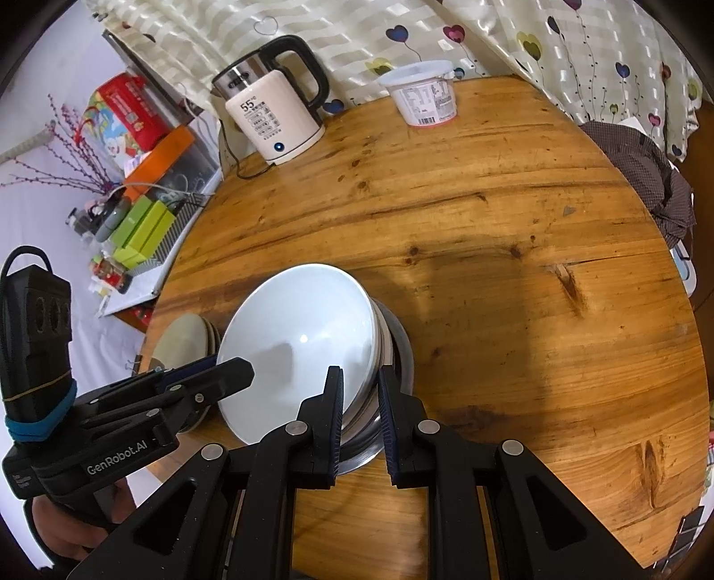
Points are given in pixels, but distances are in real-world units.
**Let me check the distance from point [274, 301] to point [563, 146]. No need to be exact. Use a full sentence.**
In the real scene, point [274, 301] and point [563, 146] are separated by 14 in, point to point.

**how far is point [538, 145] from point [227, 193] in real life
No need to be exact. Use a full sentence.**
A string stretched from point [227, 193] to point [538, 145] would measure 24 in.

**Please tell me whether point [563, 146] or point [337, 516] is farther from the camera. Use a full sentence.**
Measured from the camera, the farther of point [563, 146] and point [337, 516] is point [563, 146].

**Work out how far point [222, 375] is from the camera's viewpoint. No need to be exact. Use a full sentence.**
Point [222, 375] sits 5 in from the camera.

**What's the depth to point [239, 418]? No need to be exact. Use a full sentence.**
Point [239, 418] sits 6 in from the camera.

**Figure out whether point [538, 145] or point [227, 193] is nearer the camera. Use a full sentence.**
For point [227, 193] versus point [538, 145], closer to the camera is point [538, 145].

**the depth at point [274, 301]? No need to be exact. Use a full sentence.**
The picture puts point [274, 301] at a depth of 7 in.

